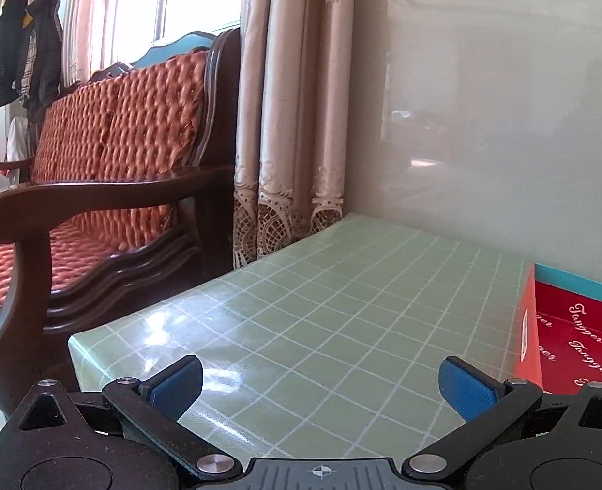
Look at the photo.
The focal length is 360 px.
What is the depth separation between the surface at column 406, row 401 and the surface at column 279, row 362, the farther of the two?
Answer: 0.039 metres
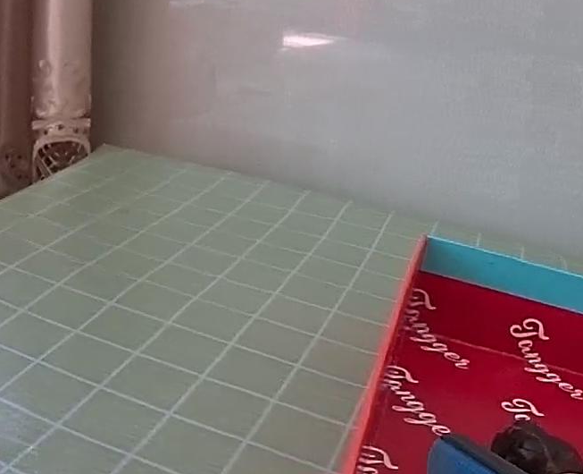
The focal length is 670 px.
What is the depth separation between the surface at column 106, row 313 and the surface at column 149, row 265, the farther of the two?
Answer: 0.060 metres
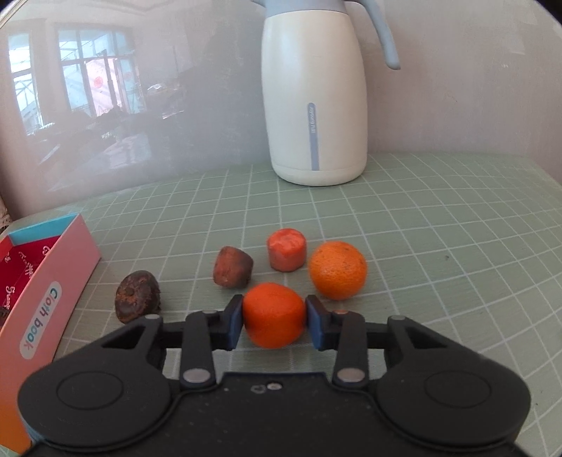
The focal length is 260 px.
What is the depth separation between the surface at column 342, row 366 and the surface at column 282, row 274, the farther of the two?
Answer: 0.141 metres
